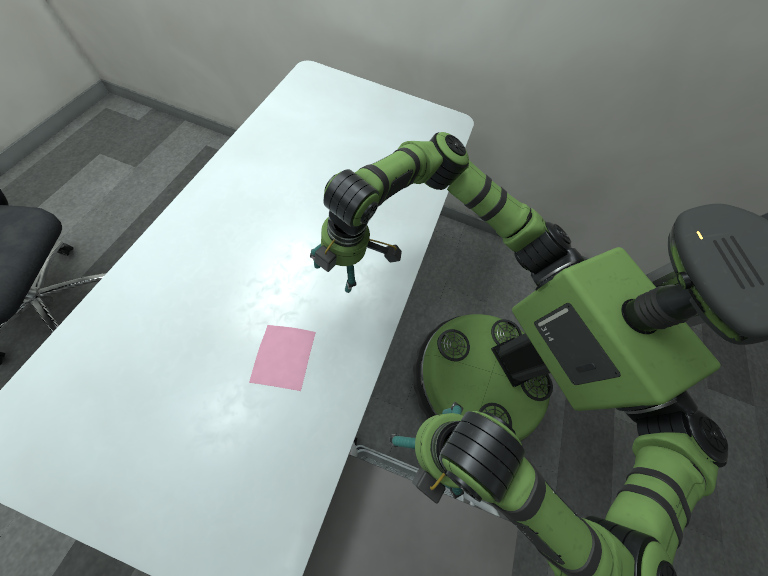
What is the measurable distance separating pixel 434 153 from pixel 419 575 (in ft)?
2.84

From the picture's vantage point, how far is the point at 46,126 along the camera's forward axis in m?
1.78

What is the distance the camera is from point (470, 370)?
1.24 metres

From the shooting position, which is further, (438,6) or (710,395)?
(710,395)

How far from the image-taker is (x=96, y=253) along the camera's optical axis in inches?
60.74

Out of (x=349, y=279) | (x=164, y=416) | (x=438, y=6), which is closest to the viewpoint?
(x=349, y=279)

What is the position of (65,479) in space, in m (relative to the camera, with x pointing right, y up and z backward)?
(-0.590, -0.355, -0.566)

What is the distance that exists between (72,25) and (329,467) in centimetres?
262.5

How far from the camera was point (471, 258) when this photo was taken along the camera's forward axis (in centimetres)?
175.9

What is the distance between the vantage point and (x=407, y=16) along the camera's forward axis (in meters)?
1.09

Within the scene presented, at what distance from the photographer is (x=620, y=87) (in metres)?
1.04

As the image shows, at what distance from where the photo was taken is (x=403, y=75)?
126.5 centimetres

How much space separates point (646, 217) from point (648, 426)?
125.9 centimetres

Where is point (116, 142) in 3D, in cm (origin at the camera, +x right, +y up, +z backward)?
(-162.1, 88.2, -185.0)

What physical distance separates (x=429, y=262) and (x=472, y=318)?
48.5 centimetres

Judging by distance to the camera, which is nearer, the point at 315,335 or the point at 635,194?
the point at 315,335

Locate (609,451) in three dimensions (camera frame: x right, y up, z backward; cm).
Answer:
(103.1, -74.7, -139.5)

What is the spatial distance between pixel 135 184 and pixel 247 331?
165.3 cm

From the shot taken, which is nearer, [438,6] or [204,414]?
[204,414]

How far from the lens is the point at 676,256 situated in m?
0.42

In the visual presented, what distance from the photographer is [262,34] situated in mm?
1333

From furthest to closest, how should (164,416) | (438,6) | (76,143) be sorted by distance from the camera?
1. (76,143)
2. (438,6)
3. (164,416)

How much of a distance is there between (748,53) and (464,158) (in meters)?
1.02
